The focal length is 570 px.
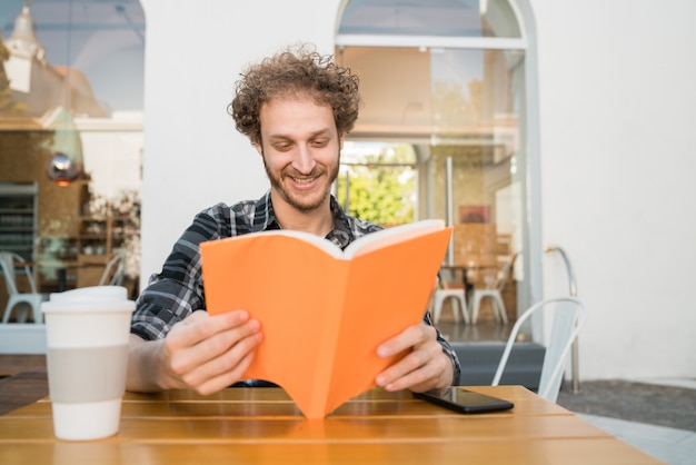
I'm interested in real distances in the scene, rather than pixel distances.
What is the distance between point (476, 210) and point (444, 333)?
6.46 ft

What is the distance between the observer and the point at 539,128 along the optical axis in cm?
396

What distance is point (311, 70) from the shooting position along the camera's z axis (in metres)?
1.49

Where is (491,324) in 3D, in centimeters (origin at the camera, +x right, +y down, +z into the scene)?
(127, 81, 504)

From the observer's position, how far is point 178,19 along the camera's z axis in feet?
12.0

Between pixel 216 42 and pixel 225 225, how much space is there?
2528 millimetres

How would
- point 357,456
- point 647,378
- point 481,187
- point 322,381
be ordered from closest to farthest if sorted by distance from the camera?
1. point 357,456
2. point 322,381
3. point 647,378
4. point 481,187

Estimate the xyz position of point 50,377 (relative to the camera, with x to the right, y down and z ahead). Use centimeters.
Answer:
(-35, 17, 67)

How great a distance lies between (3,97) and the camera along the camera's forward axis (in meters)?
6.55

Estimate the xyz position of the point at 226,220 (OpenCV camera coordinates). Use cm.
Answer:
(-32, -3, 152)

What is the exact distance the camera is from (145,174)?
11.9 feet

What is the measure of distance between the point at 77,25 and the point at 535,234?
17.1 ft

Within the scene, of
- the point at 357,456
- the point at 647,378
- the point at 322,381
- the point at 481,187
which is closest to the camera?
the point at 357,456

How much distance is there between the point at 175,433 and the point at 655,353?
402cm

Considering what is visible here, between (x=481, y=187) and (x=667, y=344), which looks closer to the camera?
(x=667, y=344)

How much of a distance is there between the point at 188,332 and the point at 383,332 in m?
0.27

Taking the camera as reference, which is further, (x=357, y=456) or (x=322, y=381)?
(x=322, y=381)

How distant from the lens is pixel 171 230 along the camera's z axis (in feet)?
11.8

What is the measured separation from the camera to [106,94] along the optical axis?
23.8 ft

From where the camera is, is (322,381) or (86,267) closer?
(322,381)

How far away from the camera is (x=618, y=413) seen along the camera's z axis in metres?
3.11

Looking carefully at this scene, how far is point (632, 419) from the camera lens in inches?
117

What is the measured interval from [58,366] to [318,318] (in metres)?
0.31
